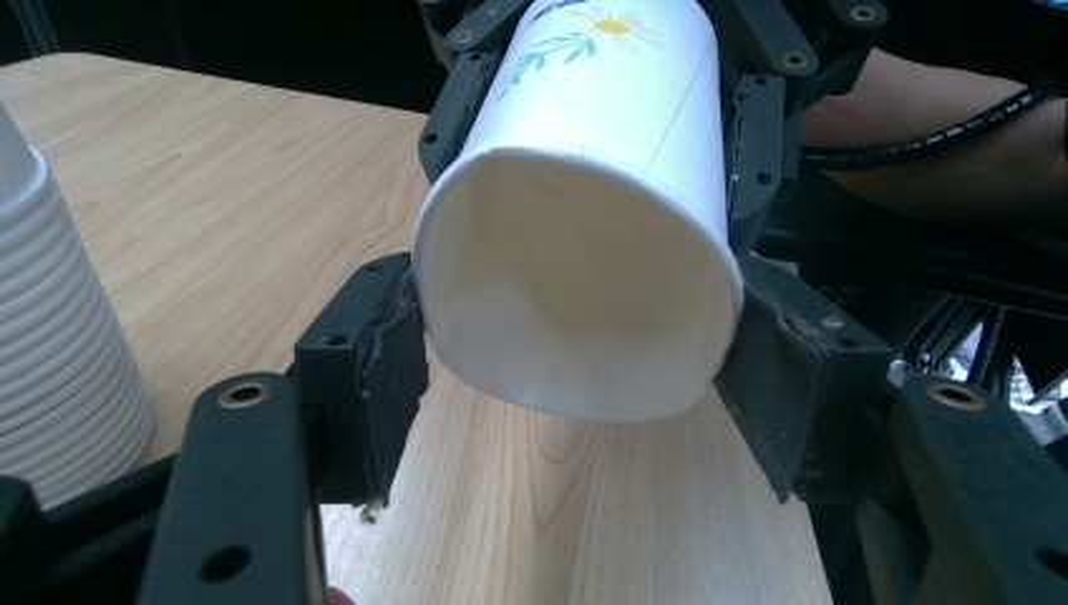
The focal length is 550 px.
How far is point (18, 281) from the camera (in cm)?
13.6
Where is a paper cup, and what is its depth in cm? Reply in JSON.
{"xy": [580, 281], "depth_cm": 9.2}
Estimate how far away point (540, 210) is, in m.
0.09
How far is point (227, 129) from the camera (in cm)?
40.7
